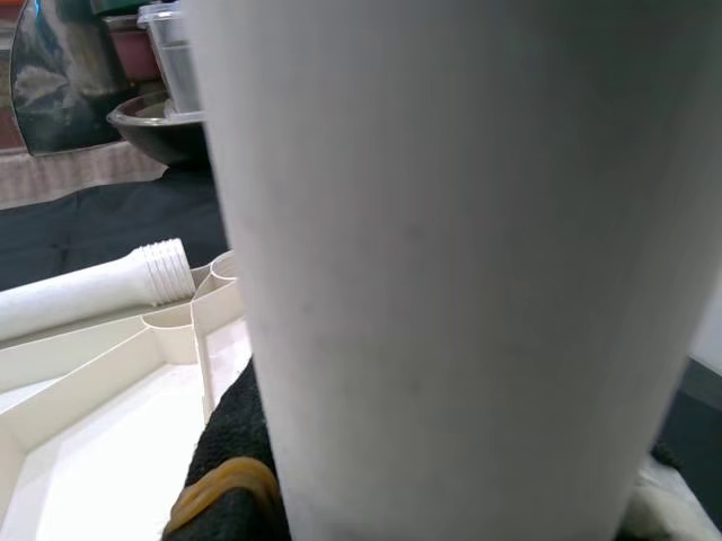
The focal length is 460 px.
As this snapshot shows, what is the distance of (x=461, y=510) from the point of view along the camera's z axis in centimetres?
6.7

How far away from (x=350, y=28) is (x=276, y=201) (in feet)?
0.07

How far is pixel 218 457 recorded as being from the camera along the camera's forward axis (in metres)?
0.07

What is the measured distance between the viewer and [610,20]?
0.04 meters

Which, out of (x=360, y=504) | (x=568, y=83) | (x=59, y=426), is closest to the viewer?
(x=568, y=83)

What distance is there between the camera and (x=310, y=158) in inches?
1.99

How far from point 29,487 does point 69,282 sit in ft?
0.38

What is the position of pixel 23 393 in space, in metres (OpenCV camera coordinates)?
(-0.182, 0.069, 0.247)

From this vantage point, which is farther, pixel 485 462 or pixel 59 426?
pixel 59 426

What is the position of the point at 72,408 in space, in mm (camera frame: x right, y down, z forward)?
(-150, 75, 238)

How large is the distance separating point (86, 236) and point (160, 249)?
8.65 inches

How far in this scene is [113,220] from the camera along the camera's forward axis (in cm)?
48.2

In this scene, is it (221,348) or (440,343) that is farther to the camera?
(221,348)

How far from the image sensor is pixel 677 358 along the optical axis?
0.07 metres

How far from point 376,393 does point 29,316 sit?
0.28 m

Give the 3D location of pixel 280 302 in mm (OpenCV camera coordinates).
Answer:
(-11, 5, 63)

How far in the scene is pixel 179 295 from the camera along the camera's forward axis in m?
0.29

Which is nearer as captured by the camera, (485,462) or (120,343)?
(485,462)

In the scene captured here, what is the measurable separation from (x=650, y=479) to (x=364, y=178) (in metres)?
0.06

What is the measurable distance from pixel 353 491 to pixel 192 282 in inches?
9.99

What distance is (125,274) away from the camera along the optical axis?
27.7 cm

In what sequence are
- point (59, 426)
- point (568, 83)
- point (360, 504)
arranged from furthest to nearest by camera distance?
point (59, 426) > point (360, 504) > point (568, 83)

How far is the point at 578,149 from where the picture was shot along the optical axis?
0.158 ft
